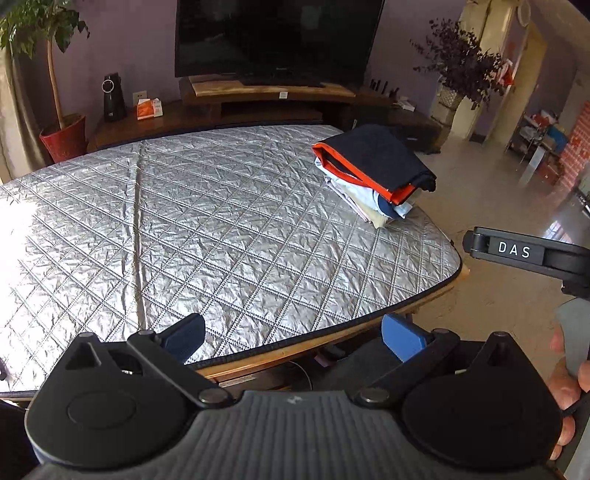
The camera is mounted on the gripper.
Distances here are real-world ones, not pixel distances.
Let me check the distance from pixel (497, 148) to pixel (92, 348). 4.28 m
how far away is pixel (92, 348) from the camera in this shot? 0.07 m
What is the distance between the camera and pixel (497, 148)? 2.84 m
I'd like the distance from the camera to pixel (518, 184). 2.13 m
